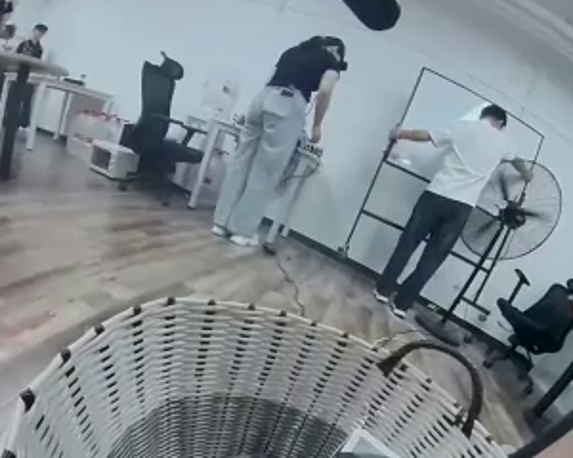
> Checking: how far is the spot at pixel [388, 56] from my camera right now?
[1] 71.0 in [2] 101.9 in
2
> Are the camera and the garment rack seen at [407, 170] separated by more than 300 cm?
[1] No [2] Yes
1
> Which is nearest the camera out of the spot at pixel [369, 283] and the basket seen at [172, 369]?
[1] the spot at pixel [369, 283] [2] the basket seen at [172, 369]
2
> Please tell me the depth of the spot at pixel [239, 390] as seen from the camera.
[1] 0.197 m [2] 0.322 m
2
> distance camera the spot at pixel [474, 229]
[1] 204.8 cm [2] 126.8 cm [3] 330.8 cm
1
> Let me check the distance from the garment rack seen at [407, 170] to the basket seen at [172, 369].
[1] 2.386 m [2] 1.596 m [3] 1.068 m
1
